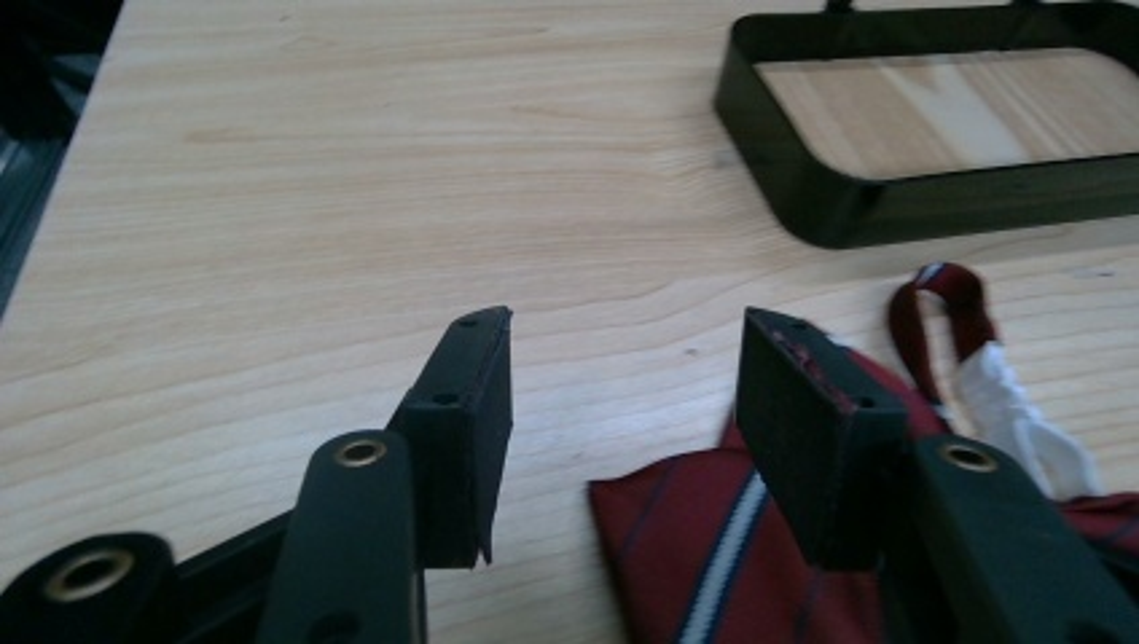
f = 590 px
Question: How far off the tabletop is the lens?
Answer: 142 millimetres

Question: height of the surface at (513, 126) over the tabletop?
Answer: 0 millimetres

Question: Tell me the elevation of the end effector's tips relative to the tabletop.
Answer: 45 millimetres

